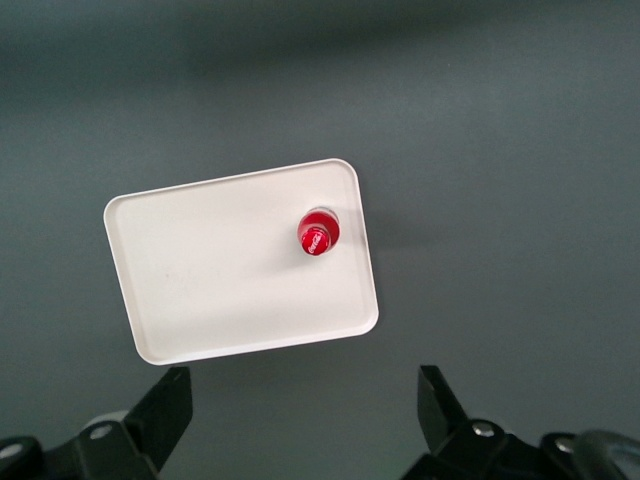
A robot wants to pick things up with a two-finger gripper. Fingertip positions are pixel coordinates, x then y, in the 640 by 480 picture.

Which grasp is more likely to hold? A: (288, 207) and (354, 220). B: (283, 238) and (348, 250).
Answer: B

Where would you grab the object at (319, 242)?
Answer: [[293, 228], [342, 238]]

